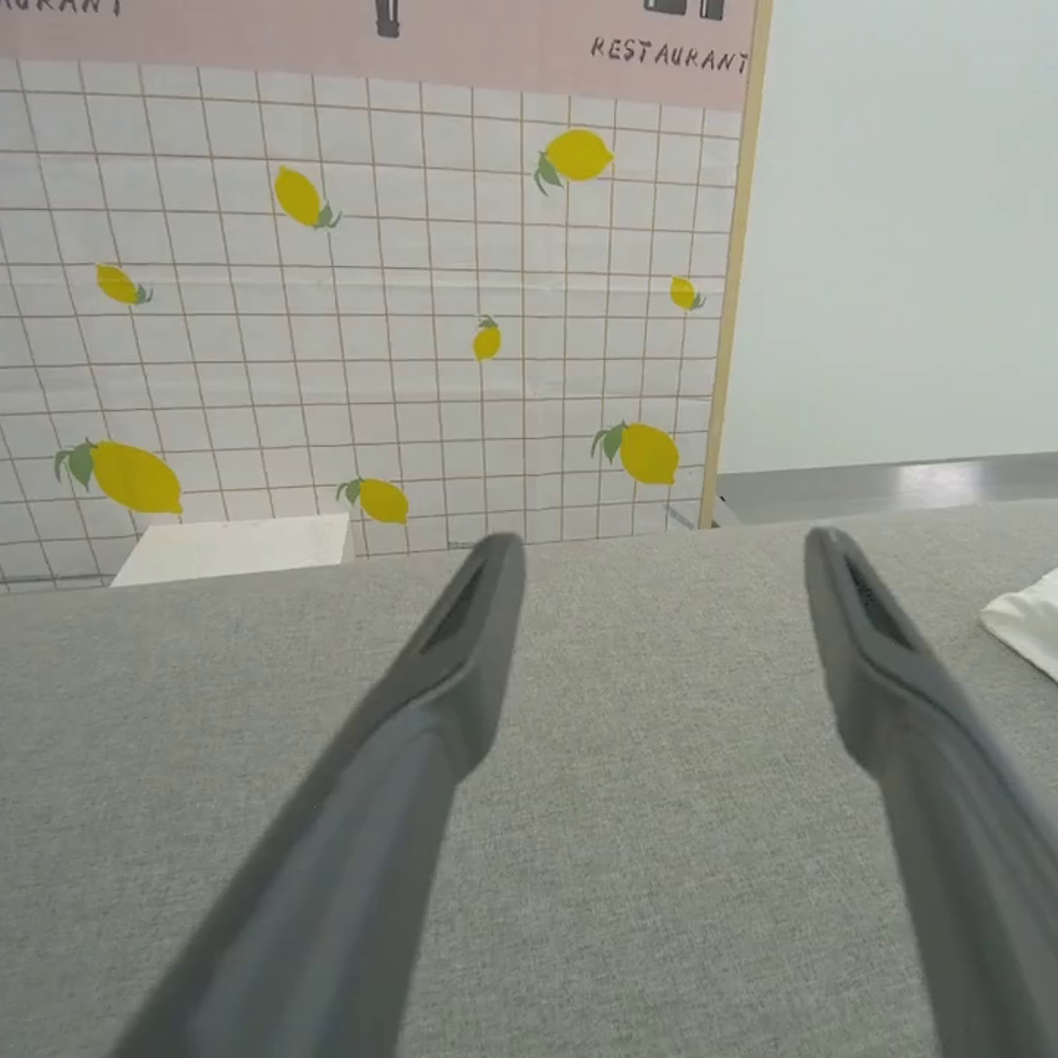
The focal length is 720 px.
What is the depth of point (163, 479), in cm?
80.6
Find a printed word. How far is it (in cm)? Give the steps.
Position in the image: (625, 49)
Opposite edges: (591, 46), (747, 62)
Apparent span = √((747 - 591)² + (62 - 46)²) = 157 px
Physical span ≈ 17.1 cm
Distance from the camera = focal length × physical span / apparent span = 720 × 17.1 / 157 = 78.4 cm
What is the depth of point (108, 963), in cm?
19.2
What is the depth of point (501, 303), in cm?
81.7
